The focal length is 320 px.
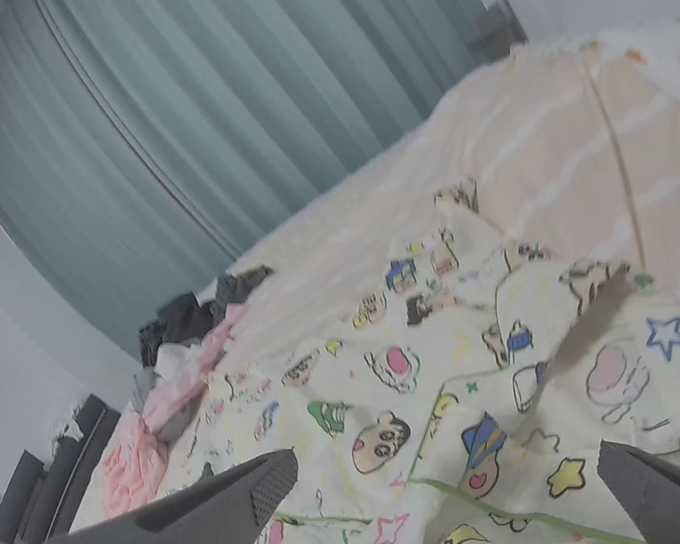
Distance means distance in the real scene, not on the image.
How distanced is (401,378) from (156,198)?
194.4cm

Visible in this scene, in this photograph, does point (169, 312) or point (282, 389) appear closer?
point (282, 389)

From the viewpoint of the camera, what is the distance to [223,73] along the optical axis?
1.407 m

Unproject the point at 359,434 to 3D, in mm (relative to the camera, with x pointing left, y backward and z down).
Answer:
(-9, -222, 117)

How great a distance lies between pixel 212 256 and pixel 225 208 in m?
0.321

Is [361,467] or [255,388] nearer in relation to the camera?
[361,467]

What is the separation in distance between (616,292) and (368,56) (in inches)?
58.42

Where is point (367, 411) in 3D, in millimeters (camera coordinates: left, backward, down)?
(-18, -243, 109)

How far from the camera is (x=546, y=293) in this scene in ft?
0.524

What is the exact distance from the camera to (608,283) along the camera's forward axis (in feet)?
0.436

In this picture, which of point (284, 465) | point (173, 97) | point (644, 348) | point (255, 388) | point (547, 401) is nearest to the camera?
point (284, 465)

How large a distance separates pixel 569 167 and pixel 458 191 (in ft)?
0.367

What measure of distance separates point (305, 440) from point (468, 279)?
0.647 ft

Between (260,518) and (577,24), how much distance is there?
3.104 ft

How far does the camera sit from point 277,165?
1.600m

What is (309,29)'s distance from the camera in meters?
1.255

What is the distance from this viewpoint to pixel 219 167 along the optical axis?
165.3 centimetres

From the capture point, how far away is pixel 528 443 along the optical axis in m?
0.140

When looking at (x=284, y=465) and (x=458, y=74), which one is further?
(x=458, y=74)

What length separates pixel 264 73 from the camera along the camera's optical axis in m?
1.385

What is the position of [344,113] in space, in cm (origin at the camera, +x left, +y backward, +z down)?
(0.9, -142.6, -71.4)

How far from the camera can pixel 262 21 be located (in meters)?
1.264

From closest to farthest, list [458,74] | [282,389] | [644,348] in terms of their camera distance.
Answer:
[644,348]
[282,389]
[458,74]
